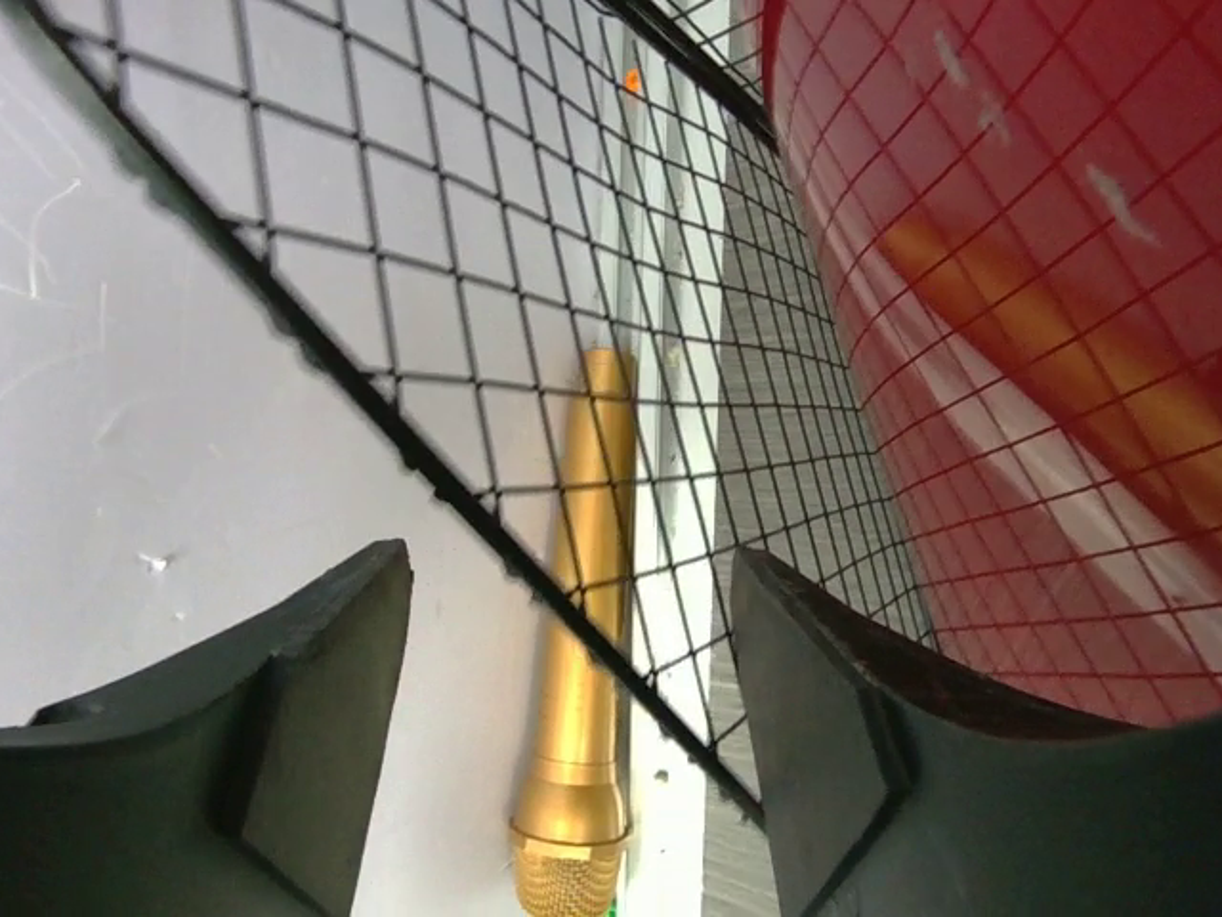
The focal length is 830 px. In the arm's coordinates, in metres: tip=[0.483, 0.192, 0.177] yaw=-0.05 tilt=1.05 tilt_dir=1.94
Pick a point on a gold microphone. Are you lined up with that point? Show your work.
Gold microphone: at (571, 822)
Spot straight below the gripper: (830, 533)
Error right in the picture ≈ -0.099 m
Error up in the picture ≈ -0.114 m
Picture right, in the arm's axes = (cos(yaw), sin(yaw)) = (cos(-0.05), sin(-0.05)) = (0.999, -0.050)
Picture up, in the arm's axes = (-sin(yaw), cos(yaw)) = (0.050, 0.999)
Move = error right · picture right + error up · picture up = -0.099 · (0.999, -0.050) + (-0.114) · (0.050, 0.999) = (-0.105, -0.109) m
New position = tip + move = (0.483, 0.192) + (-0.105, -0.109) = (0.378, 0.083) m
Distance to move = √((-0.105)² + (-0.109)²) = 0.151 m
Lined up (within 0.02 m)? 0.151 ≥ 0.02, so no
